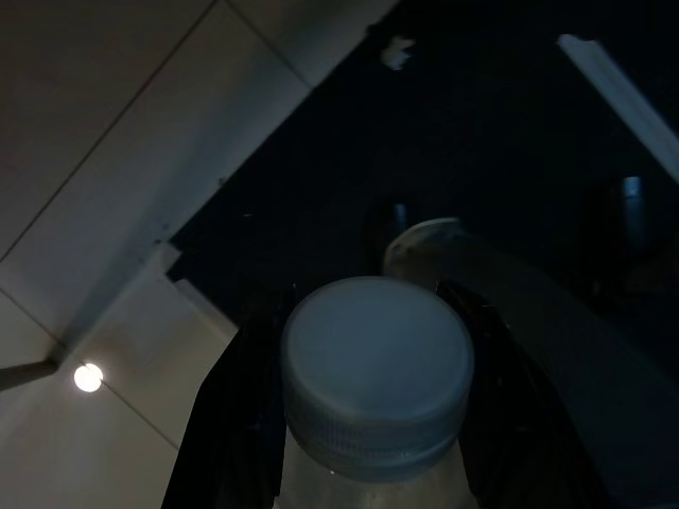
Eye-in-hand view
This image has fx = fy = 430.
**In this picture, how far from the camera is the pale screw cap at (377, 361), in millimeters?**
72

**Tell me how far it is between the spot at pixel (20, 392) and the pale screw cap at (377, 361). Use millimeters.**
780

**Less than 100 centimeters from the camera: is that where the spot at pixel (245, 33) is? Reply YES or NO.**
YES

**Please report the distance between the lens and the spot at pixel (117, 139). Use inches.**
22.6

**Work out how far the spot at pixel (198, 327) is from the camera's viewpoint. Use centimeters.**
61.5

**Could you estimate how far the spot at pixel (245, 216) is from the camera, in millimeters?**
584

